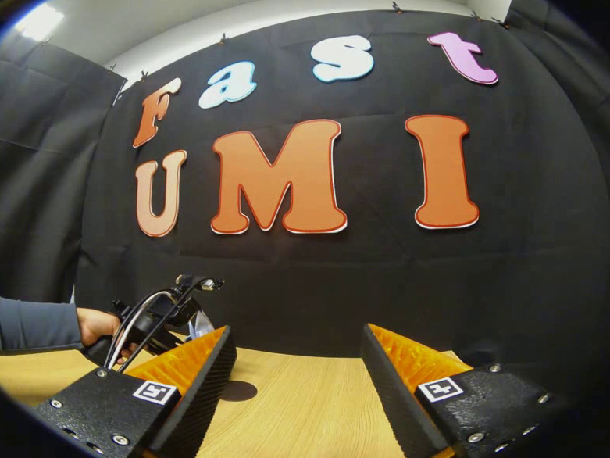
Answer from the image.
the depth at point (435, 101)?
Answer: Looks like 46.3 centimeters.
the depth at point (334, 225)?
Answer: Looks like 53.6 centimeters.
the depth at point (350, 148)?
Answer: Looks like 52.6 centimeters.
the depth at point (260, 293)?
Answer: Looks like 60.4 centimeters.
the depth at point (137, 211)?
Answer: Looks like 77.4 centimeters.
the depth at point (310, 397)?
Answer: Looks like 38.2 centimeters.
